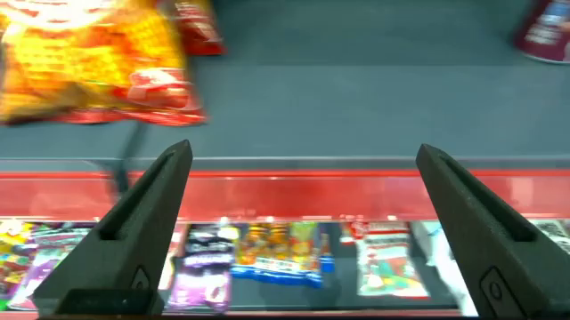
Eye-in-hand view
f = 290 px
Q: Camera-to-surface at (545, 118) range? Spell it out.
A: two hundred twenty-three millimetres
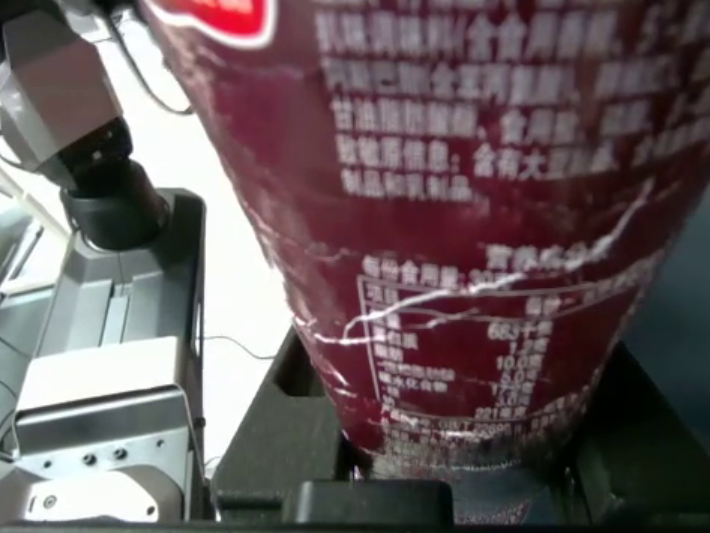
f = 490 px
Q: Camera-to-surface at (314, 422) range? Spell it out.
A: eighty-three millimetres
